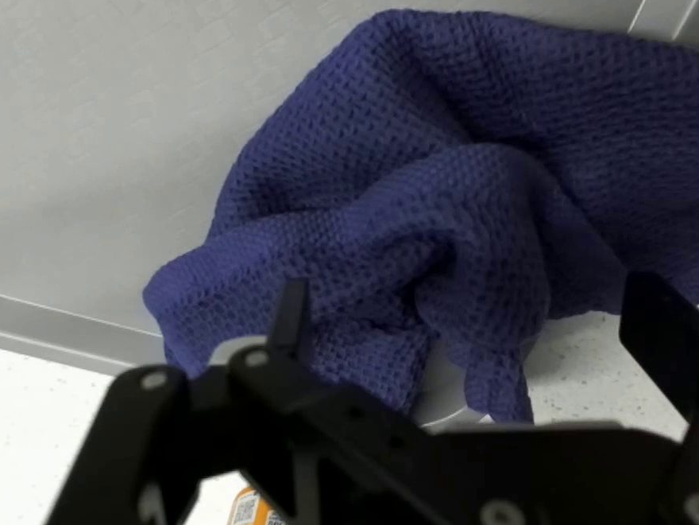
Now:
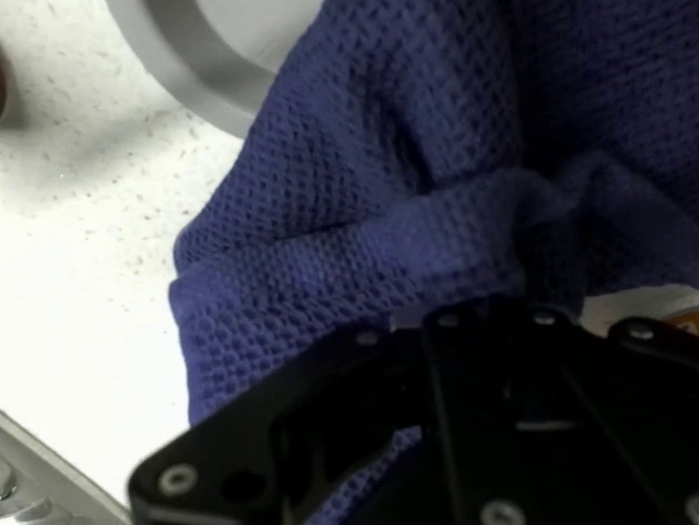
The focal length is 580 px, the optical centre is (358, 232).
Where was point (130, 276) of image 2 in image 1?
out of view
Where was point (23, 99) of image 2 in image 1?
out of view
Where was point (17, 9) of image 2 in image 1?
out of view
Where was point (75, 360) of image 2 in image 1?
out of view
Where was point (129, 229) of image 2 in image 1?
out of view
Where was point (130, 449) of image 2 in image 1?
out of view
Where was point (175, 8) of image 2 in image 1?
out of view
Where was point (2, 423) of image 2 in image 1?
out of view
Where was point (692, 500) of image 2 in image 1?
on the gripper
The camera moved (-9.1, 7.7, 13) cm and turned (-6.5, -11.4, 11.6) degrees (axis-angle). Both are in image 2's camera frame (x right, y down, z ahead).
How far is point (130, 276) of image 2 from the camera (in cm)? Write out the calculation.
Match in image 1: out of view, so can't triangulate
Depth ~ 25.9 cm
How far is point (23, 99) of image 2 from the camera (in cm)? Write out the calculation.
Match in image 1: out of view, so can't triangulate
Depth ~ 21.1 cm
